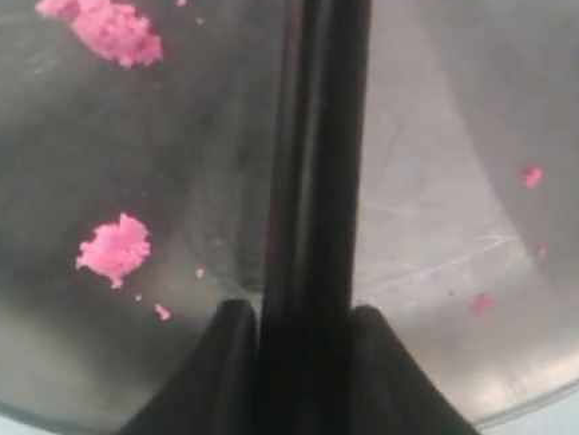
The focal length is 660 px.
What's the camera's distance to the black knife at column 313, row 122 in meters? 0.11
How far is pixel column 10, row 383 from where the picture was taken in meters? 0.14
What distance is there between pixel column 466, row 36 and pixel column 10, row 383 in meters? 0.12
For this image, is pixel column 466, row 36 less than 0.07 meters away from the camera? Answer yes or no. no
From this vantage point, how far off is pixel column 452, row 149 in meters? 0.14
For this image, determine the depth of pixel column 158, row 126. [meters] 0.13
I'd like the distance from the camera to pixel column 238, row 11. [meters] 0.12
